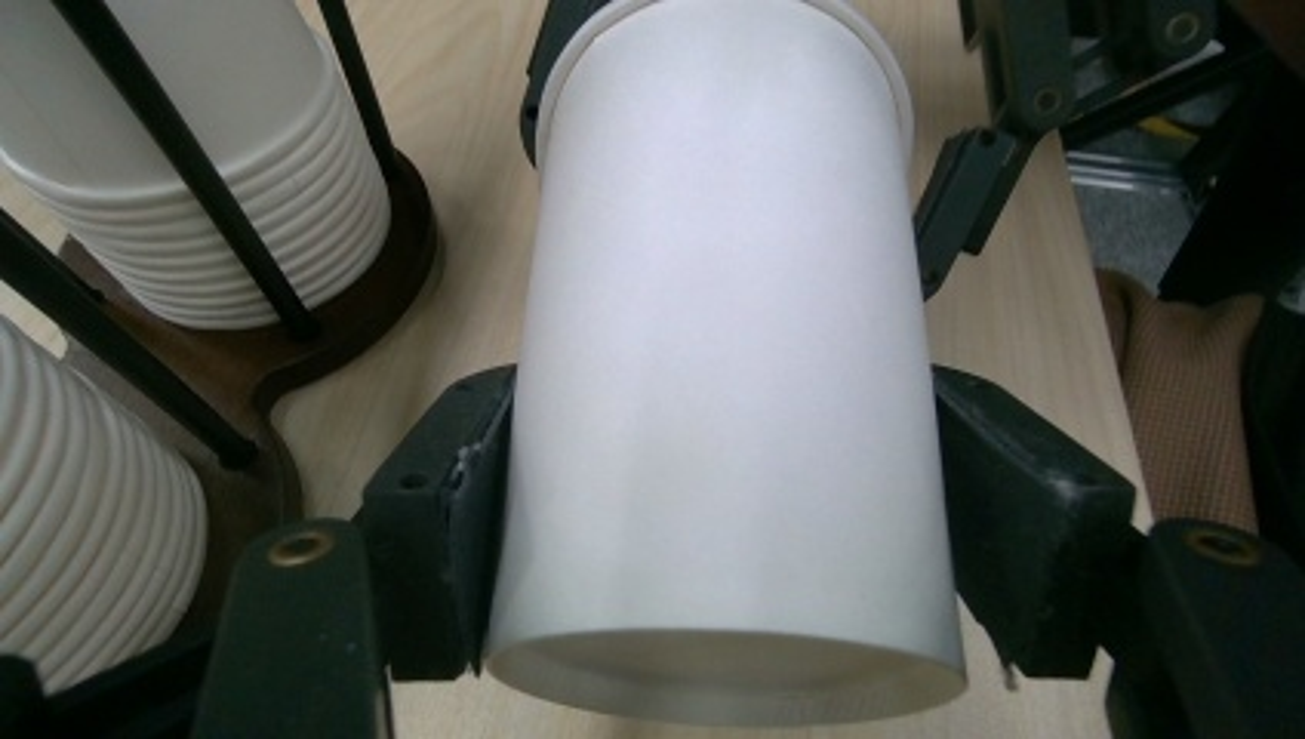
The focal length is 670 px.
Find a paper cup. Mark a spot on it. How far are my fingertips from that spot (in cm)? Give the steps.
Where the fingertips would meet: at (710, 414), depth: about 11.4 cm
Paper cup: at (721, 592), depth: about 5.9 cm
Forward = object depth - fingertip depth = 5.9 - 11.4 = -5.5 cm
Right of the fingertips: about -0.4 cm
Down from the fingertips: about 1.2 cm
Distance = sqrt(forward^2 + right^2 + down^2) = sqrt((-5.5)^2 + (-0.4)^2 + 1.2^2) = 5.6 cm
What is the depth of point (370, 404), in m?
0.18
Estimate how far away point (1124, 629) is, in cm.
6.5
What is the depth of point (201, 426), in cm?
14.7
